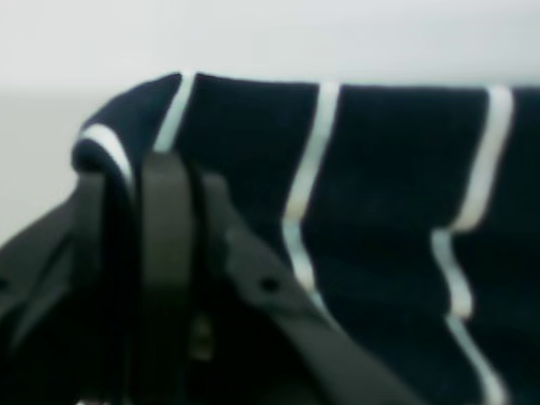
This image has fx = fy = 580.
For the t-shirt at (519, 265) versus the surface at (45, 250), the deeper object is the t-shirt at (519, 265).
